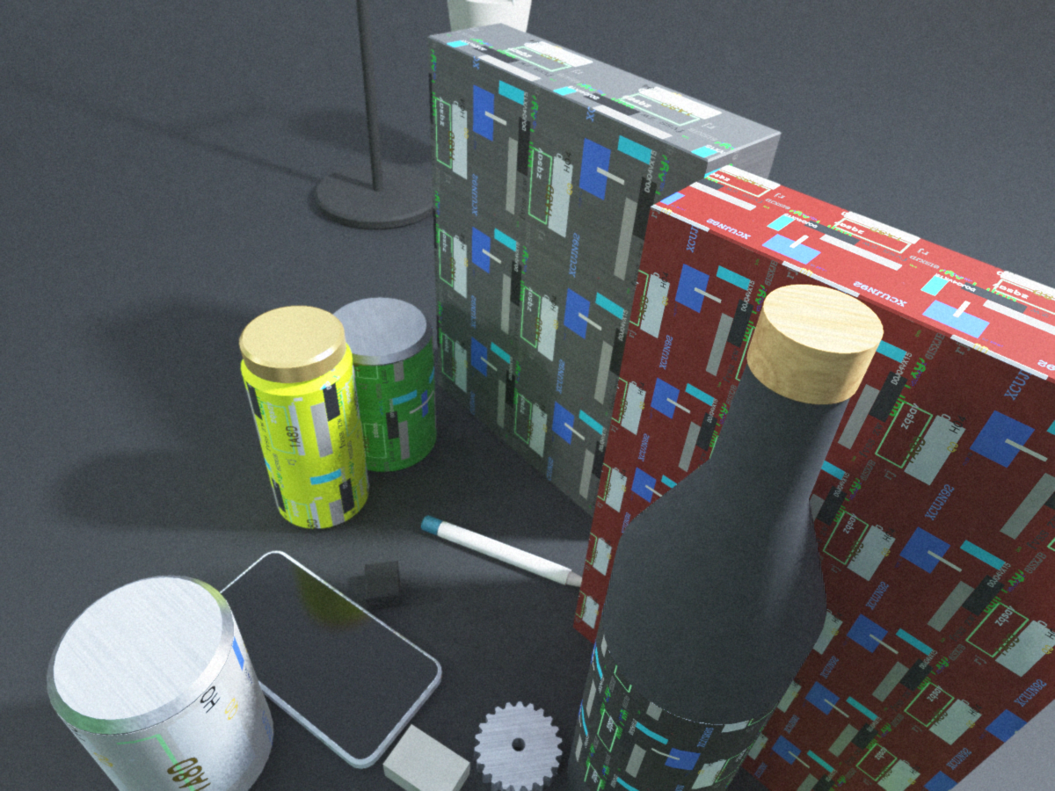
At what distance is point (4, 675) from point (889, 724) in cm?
45.8

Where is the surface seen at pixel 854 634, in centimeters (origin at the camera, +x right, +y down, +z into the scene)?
(13.2, 9.6, 29.3)

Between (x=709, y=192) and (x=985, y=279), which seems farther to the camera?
(x=709, y=192)

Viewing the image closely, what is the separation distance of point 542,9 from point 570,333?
4.333ft

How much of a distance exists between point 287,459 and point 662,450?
243 millimetres

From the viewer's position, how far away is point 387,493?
52.5cm

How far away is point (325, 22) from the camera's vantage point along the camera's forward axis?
136.6 centimetres

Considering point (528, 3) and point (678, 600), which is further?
point (528, 3)

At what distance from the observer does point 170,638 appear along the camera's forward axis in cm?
31.5

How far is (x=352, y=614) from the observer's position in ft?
1.449

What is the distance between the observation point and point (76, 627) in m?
0.316

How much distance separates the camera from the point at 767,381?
192 millimetres

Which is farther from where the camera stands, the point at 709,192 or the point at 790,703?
the point at 790,703

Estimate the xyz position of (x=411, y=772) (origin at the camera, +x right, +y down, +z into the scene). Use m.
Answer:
(-0.059, 0.192, 0.370)

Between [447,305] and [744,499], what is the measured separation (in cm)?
36.8

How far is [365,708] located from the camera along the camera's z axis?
0.399m

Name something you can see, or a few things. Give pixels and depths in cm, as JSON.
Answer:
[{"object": "phone", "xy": [329, 658], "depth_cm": 42.0}, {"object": "can", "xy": [392, 380], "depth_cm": 47.9}]

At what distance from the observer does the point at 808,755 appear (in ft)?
1.150
